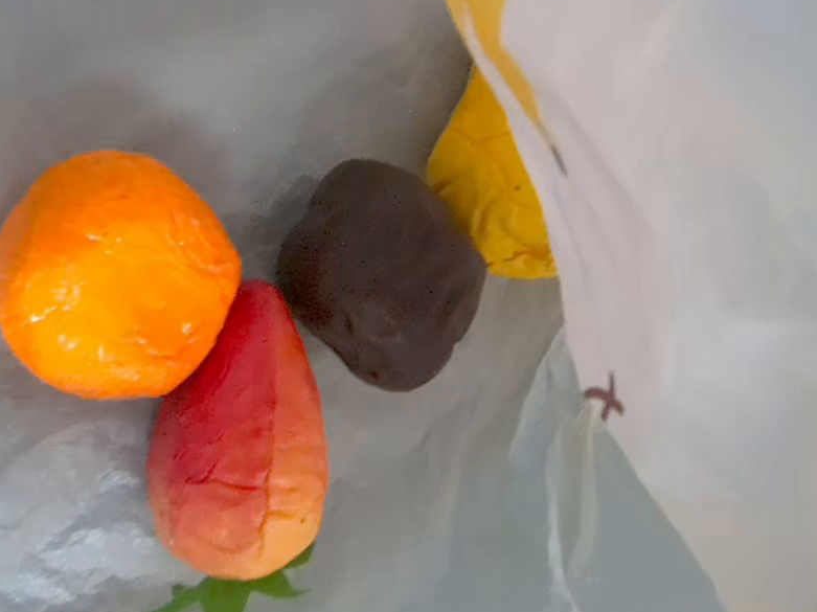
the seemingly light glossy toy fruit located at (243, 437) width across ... 45 millimeters.
